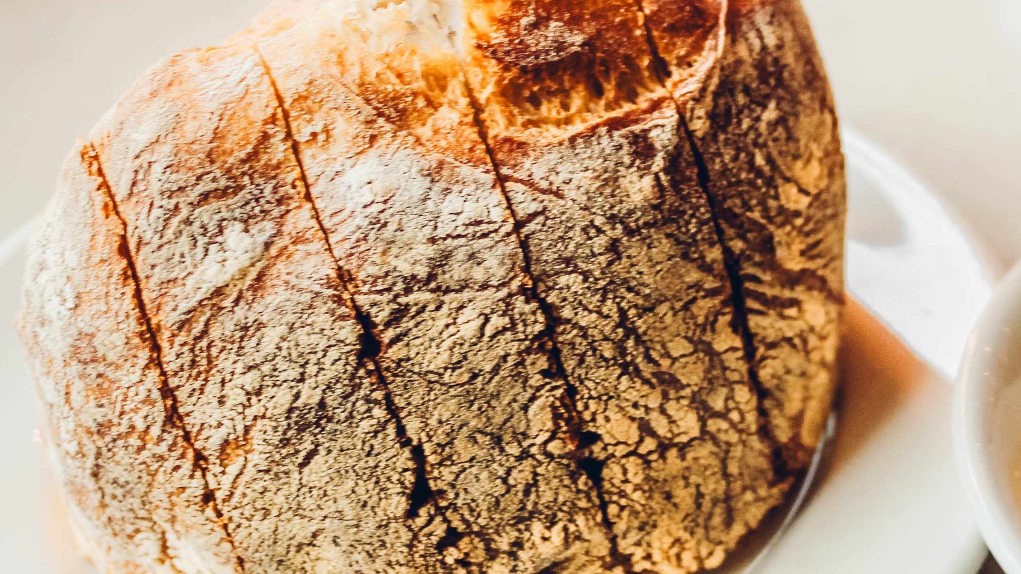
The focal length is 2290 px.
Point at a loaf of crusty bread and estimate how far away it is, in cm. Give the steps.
Location: (450, 287)
Edge pixels: (91, 552), (808, 29)
Span in the image = √((808 − 91)² + (552 − 29)²) = 887 px
Real span ≈ 13.2 cm
Depth = focal length × real span ÷ span in the image = 2290 × 13.2 ÷ 887 = 34.1 cm
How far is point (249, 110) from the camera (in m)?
0.33
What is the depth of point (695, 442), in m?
0.36
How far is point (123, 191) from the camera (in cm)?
33.4
